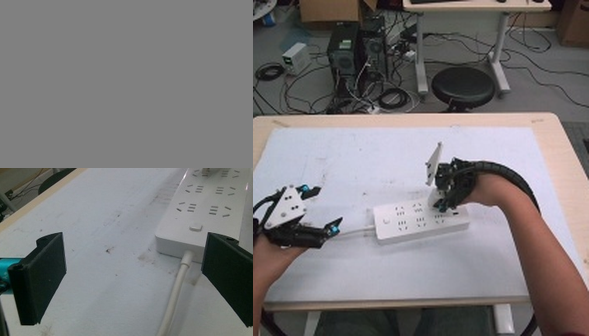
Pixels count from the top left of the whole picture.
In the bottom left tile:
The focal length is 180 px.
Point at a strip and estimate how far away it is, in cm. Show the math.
Pixel: (208, 208)
Edges: (173, 197), (243, 211)
Apparent span = sqrt((243 - 173)**2 + (211 - 197)**2) = 71 px
True span ~ 8.6 cm
Distance = focal length * true span / apparent span = 180 * 8.6 / 71 = 21.8 cm
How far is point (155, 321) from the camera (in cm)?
17.6
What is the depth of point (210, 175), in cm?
26.7
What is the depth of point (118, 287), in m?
0.212
